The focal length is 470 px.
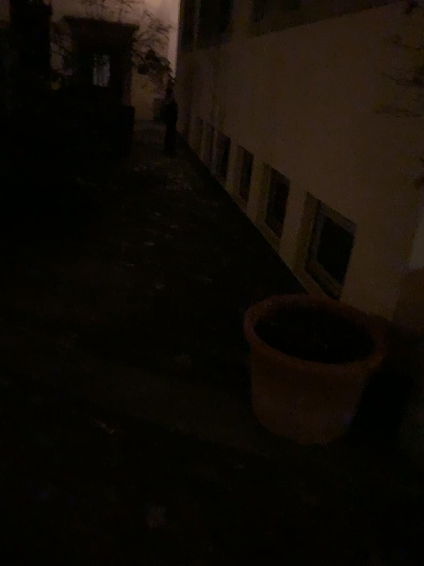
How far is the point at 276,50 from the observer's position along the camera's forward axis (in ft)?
13.2

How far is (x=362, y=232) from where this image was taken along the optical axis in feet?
7.88

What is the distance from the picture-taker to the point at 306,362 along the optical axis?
1.75m

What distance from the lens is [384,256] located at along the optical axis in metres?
2.16

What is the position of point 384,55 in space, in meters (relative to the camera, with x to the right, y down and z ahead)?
(0.81, -1.04, 2.20)

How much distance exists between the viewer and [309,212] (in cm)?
335

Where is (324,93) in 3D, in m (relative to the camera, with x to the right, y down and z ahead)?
(0.70, -1.14, 2.90)

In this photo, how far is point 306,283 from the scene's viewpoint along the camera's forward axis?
3283 mm

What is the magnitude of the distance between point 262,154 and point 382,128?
75.2 inches

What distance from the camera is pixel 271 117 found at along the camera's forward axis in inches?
155

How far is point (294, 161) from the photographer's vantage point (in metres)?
3.37

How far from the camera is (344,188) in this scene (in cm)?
263

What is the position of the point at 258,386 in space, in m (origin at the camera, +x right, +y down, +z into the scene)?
(0.20, 0.46, 1.95)

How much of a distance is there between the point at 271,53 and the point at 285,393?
335 cm
